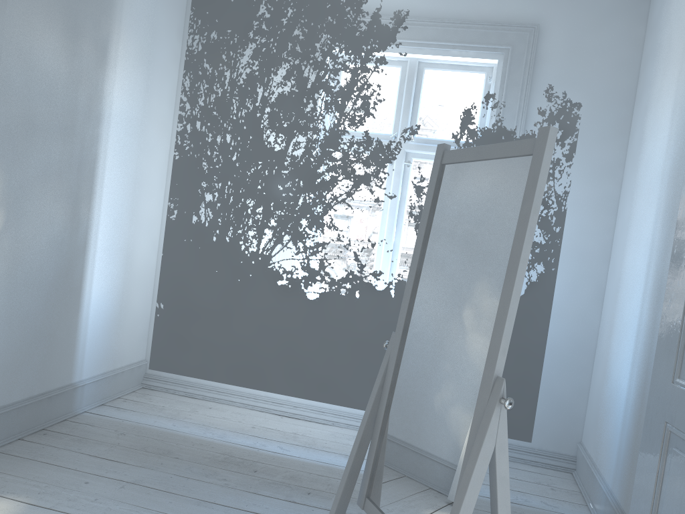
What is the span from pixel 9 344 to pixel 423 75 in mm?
2734

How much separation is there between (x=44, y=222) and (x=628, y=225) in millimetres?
2951

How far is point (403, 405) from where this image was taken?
173 centimetres

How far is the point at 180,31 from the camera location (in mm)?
3854

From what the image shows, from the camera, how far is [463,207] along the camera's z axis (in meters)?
1.65

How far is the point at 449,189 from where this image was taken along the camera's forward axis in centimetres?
173

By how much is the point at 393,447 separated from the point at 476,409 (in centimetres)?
40

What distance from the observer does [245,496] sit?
8.45ft

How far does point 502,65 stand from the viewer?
11.4ft

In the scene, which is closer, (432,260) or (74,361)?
(432,260)

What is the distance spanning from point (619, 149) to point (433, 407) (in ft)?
8.03

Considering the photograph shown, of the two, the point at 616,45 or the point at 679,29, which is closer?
the point at 679,29

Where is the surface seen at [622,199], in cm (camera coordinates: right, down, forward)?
(156, -38, 331)

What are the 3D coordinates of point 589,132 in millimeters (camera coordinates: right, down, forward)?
(1412, -777, 3397)

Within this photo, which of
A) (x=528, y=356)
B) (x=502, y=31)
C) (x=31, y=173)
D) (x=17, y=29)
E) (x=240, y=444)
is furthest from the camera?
(x=502, y=31)

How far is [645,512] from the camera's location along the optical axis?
1.75m

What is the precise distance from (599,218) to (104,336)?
9.71 ft

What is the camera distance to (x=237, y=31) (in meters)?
3.26

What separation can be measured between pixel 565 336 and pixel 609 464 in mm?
819

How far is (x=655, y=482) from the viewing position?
1721 mm

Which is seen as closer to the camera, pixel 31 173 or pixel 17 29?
pixel 17 29

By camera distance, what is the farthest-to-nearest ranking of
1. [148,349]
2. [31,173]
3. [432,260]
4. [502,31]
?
[148,349] > [502,31] > [31,173] > [432,260]

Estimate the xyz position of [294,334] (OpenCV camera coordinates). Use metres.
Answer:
(-0.26, 0.37, 3.24)
